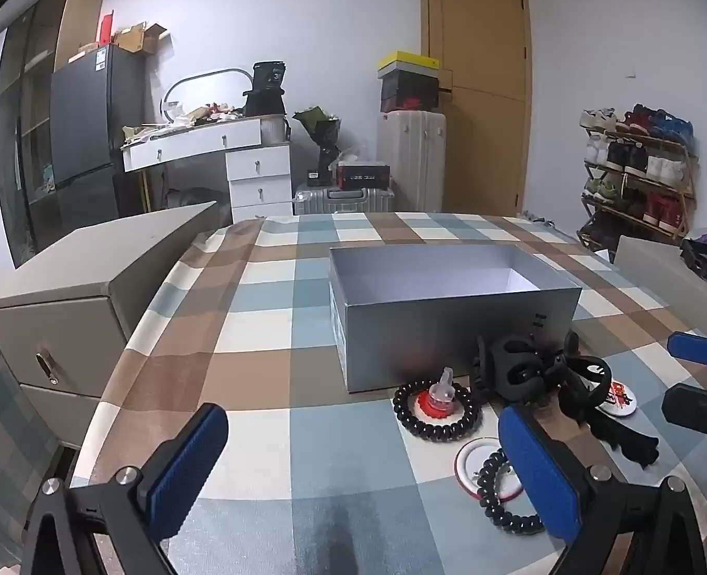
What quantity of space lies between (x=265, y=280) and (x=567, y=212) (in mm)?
2177

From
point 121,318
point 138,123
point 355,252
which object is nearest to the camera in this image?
point 355,252

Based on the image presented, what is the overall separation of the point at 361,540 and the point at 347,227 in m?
0.49

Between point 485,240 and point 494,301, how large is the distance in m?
0.35

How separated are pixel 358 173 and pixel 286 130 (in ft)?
1.78

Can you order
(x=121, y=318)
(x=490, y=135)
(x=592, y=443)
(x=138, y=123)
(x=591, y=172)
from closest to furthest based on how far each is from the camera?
(x=592, y=443)
(x=121, y=318)
(x=591, y=172)
(x=138, y=123)
(x=490, y=135)

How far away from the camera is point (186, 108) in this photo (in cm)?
159.7

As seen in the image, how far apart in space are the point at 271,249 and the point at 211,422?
0.37 m

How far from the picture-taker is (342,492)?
0.441 feet

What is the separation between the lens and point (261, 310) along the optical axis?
0.30 meters

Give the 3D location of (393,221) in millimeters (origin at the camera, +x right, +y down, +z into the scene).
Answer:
(73, -123, 584)

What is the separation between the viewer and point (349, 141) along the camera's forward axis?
1923mm

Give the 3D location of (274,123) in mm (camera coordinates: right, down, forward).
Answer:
(-413, -866, 1483)

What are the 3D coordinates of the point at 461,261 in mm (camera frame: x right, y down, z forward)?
(99, -25, 281)

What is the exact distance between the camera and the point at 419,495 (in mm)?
131

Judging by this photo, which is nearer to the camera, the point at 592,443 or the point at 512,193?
the point at 592,443

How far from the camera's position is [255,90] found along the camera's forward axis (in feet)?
4.58

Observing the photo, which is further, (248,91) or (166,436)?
(248,91)

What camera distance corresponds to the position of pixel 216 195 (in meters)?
1.85

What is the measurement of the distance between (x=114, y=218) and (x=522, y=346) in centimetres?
200.5

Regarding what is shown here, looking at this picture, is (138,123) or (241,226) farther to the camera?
(138,123)

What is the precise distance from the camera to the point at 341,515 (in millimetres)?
123

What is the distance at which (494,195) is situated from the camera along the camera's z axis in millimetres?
2232
